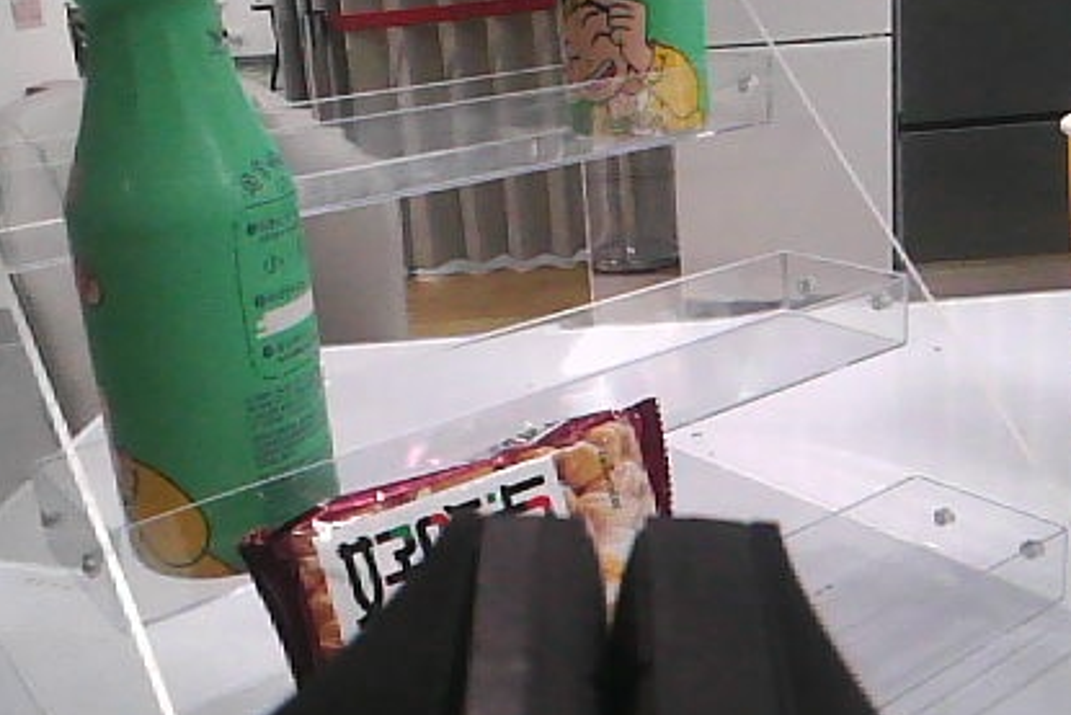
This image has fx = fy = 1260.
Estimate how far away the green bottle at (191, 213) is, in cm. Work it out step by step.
True size ≈ 6.5 cm
Opposite edges: (67, 234), (298, 195)
Size in the image = √((298 − 67)² + (234 − 195)²) = 234 px
Depth = focal length × true size / size in the image = 1260 × 6.5 / 234 = 35.0 cm
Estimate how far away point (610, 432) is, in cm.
41.1
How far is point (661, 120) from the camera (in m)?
0.55
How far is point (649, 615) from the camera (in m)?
0.10
